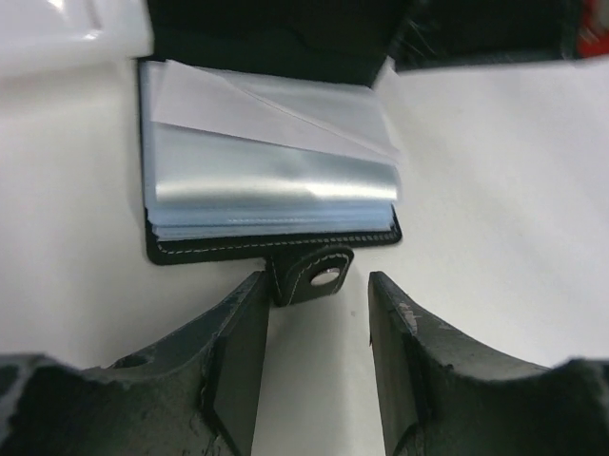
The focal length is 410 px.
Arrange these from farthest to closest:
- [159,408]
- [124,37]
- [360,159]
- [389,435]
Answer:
1. [360,159]
2. [124,37]
3. [389,435]
4. [159,408]

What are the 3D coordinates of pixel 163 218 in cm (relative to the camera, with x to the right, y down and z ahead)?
(-4.7, -0.3, 14.0)

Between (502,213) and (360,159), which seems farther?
(502,213)

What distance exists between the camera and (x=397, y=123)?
0.21 m

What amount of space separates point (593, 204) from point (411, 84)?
142mm

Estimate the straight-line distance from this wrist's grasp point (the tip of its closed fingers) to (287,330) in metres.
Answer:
0.02

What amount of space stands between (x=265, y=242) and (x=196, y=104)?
55 millimetres

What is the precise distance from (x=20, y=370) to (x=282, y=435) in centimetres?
12.2

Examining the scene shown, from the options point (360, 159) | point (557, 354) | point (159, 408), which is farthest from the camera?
point (557, 354)

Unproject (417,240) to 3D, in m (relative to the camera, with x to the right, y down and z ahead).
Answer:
(0.052, 0.006, 0.189)

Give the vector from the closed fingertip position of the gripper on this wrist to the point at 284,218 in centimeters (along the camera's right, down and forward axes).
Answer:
(-1.3, -2.3, 0.8)

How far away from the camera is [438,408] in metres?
0.06

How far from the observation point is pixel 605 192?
260 mm

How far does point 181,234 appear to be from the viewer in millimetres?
144

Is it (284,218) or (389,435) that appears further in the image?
(284,218)

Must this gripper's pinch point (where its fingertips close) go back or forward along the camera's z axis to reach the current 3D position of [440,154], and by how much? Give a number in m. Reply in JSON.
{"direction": "forward", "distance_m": 0.064}

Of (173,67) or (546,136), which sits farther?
(546,136)

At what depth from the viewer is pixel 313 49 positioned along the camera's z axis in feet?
0.54

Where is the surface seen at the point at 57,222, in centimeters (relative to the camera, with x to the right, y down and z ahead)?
(-8.1, -0.2, 13.7)

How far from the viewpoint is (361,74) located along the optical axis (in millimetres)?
180

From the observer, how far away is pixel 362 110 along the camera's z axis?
0.18 meters

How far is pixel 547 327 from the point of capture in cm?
20.1

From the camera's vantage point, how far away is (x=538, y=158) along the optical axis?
244 millimetres

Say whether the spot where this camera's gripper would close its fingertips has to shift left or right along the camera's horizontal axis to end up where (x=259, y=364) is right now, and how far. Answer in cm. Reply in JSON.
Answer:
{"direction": "left", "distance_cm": 1.8}

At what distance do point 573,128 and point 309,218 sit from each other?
0.22 meters

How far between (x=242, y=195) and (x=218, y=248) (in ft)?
0.07

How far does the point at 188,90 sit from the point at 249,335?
0.09m
